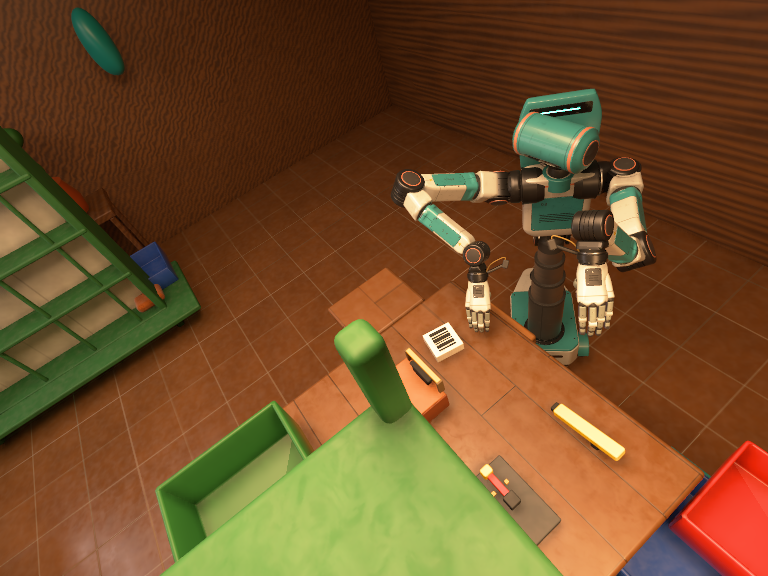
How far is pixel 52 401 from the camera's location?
268.4 cm

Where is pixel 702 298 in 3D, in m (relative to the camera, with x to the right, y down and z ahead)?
(1.748, 0.058, 2.309)

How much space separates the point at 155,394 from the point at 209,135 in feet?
7.289

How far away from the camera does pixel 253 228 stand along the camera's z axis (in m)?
3.740

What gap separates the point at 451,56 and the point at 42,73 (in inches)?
115.77

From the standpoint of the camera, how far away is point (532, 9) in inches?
101.31

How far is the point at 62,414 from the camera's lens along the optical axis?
2.879 meters

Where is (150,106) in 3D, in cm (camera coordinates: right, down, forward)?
(-183.8, -142.9, 331.2)

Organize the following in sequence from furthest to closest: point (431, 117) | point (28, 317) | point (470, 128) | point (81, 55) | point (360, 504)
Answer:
point (431, 117) > point (470, 128) > point (81, 55) > point (28, 317) > point (360, 504)

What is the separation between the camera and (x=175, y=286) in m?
3.123

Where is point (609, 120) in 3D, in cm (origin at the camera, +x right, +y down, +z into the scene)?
(139.0, -103.2, 259.2)

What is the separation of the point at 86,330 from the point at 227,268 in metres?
1.054

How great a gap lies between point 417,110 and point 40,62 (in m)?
3.017

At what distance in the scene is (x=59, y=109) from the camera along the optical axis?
9.861 feet

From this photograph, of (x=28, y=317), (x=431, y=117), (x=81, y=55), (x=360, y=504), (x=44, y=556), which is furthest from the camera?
(x=431, y=117)

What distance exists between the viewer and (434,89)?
12.544ft

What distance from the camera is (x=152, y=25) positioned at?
10.026ft

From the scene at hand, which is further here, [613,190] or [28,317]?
[28,317]

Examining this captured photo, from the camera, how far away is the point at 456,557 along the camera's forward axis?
37.5 centimetres

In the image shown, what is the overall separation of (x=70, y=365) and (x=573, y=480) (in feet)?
10.294

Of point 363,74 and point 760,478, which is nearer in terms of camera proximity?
point 760,478

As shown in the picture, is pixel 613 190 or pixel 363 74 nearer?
pixel 613 190

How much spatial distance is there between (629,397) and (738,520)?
3.443 feet
